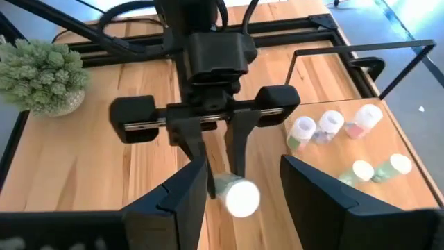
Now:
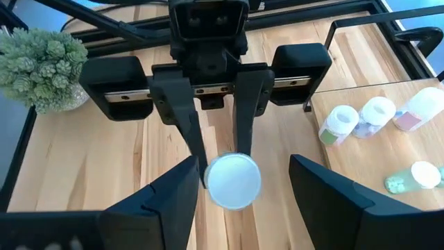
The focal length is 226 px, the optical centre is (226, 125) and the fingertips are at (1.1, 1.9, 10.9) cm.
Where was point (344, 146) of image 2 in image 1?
[306, 150]
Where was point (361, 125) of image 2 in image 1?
[320, 133]
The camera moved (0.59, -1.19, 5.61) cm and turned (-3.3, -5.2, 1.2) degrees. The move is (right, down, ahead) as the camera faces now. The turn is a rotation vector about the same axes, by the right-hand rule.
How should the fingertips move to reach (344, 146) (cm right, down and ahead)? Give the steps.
Same point in image 1: (306, 150)
Lens distortion: small
With the camera's turn undone = (306, 150) rotated by (3.3, 5.2, -1.2) degrees = (330, 136)
Disparity in x = 330 - 344 = -14 px
Pixels from centre = 330 - 226 = 104 px
Depth = (focal length × move right - pixels from centre × move ahead) / disparity = (226 × 0.59 - 104 × 5.61) / (-14) = (133.34 - 583.44) / (-14) = -450.1 / (-14) = 32.1 cm
Right of the camera = (x - centre x) × depth / focal length = (344 - 226) × 32.1 / 226 = 16.8 cm
Down from the camera = (y - centre y) × depth / focal length = (146 - 125) × 32.1 / 226 = 3.0 cm
From the fingertips = (right, down, depth) - fingertips = (16.8, 3.0, 32.1) - (1.1, 1.9, 10.9) = (15.7, 1.1, 21.2) cm
Is that point where the fingertips would close? no
